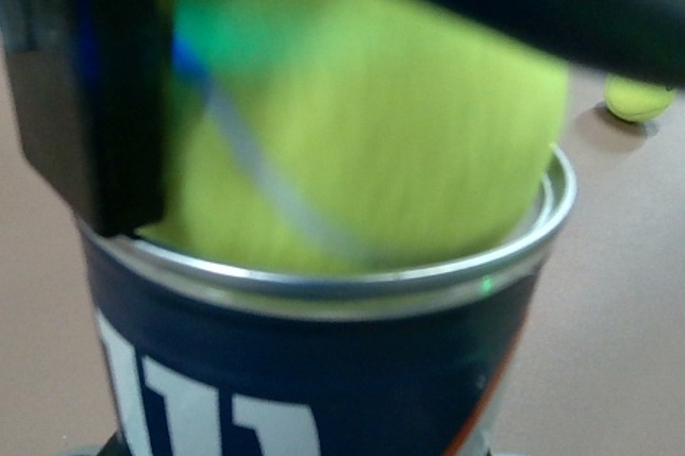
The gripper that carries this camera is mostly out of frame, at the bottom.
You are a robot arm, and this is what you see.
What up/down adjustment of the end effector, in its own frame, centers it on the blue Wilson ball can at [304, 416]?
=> Up: 4.5 centimeters.
